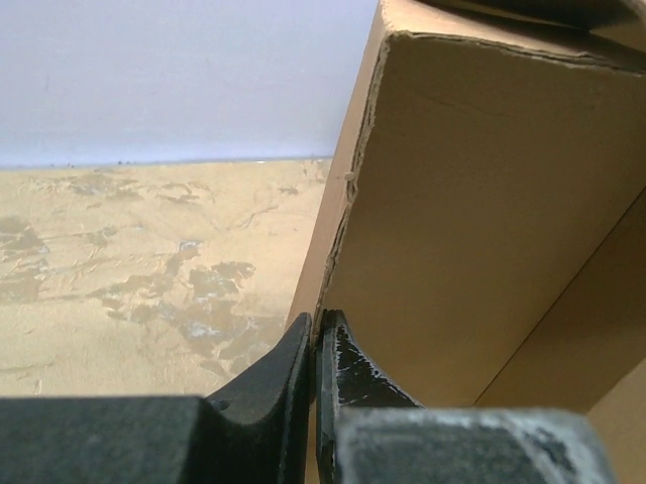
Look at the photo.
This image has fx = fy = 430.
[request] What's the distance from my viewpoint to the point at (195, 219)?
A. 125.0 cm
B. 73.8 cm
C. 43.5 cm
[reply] C. 43.5 cm
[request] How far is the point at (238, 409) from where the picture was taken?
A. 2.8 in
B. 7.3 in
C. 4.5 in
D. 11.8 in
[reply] A. 2.8 in
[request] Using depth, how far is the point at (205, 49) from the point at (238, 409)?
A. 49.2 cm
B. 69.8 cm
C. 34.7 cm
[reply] A. 49.2 cm
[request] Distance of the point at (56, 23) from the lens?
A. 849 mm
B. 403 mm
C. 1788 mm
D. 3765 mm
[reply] B. 403 mm
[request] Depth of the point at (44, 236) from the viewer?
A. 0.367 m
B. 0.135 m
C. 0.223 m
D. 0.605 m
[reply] A. 0.367 m
